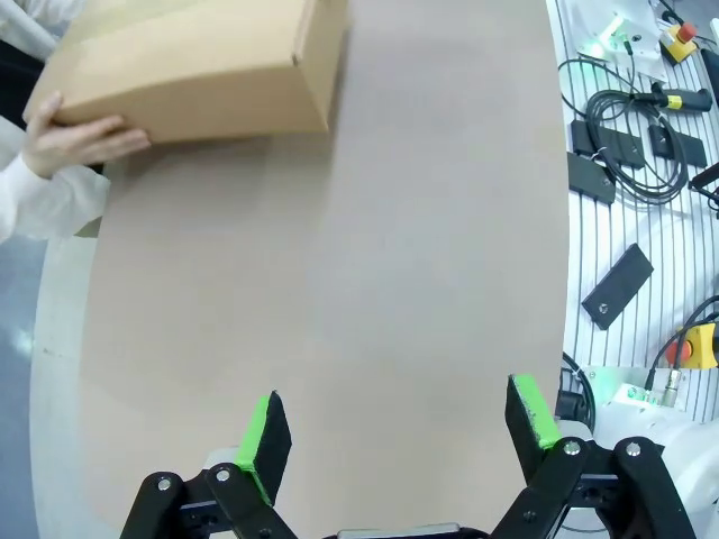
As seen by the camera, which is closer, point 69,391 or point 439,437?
point 439,437

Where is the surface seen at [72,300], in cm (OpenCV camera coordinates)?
(-116.8, 10.6, 139.1)

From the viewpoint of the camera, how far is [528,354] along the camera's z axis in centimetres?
42.4

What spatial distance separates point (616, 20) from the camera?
55.3cm

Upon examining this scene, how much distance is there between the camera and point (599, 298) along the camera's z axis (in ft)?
1.826

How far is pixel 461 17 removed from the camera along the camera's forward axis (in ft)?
1.619

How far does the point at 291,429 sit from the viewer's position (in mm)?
426

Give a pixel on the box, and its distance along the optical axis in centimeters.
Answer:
[191, 69], 30.5 centimeters

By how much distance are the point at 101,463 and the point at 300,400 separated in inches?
11.96

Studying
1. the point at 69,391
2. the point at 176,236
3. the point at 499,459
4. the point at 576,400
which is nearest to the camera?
the point at 499,459

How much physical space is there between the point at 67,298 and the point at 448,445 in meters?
1.627

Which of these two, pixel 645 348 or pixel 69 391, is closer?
pixel 645 348

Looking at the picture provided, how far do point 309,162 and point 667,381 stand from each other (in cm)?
61.9

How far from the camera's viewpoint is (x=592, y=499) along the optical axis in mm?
84

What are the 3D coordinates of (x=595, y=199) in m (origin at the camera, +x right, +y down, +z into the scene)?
(0.400, -0.126, 0.594)

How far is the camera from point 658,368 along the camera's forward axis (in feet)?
1.687

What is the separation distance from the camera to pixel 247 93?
33.4cm

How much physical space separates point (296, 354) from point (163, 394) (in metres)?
0.176
